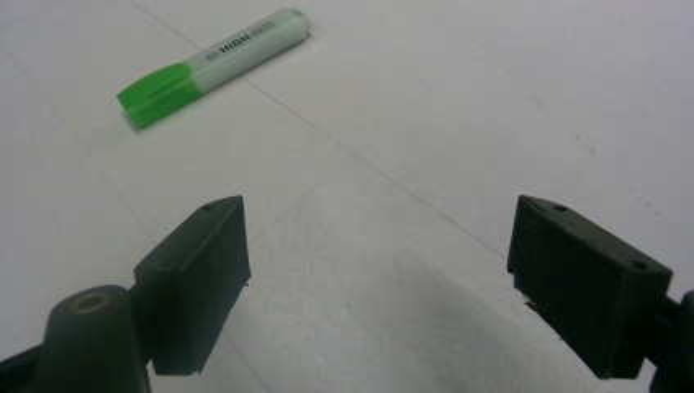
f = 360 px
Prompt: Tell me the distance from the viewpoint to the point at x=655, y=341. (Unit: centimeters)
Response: I'd say 6.3 centimeters.

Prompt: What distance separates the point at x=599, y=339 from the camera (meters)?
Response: It's roughly 0.068 meters from the lens.

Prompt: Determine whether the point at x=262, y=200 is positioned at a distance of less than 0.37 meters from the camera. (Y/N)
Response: Y

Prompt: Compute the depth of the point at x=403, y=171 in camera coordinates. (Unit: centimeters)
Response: The camera is 16.3 centimeters from the point at x=403, y=171.

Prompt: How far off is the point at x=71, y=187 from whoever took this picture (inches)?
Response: It's about 7.0 inches away.

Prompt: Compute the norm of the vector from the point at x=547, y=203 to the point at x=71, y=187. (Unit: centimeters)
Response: Close to 21.0 centimeters.

